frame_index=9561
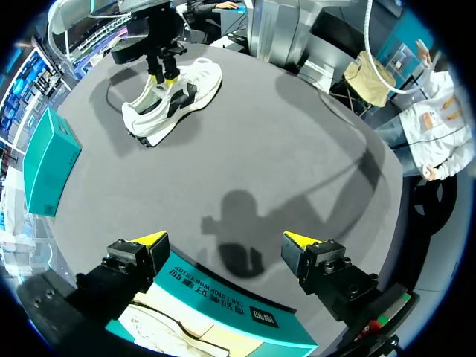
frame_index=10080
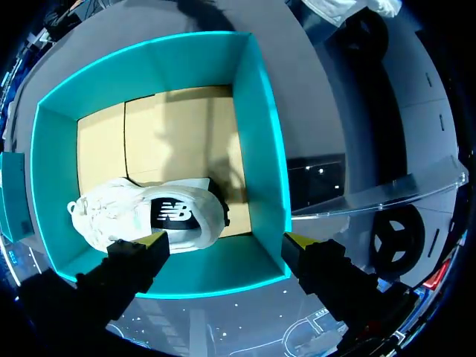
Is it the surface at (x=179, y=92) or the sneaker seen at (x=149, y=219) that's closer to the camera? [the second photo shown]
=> The sneaker seen at (x=149, y=219).
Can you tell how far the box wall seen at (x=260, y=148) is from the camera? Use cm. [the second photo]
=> About 18.0 cm.
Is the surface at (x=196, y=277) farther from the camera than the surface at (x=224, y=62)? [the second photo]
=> No.
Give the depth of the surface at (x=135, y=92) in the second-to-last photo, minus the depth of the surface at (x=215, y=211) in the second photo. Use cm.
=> 22.4 cm.
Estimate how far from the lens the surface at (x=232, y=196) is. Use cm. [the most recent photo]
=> About 27.1 cm.
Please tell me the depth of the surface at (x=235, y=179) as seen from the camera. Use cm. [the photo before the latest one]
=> About 32.6 cm.
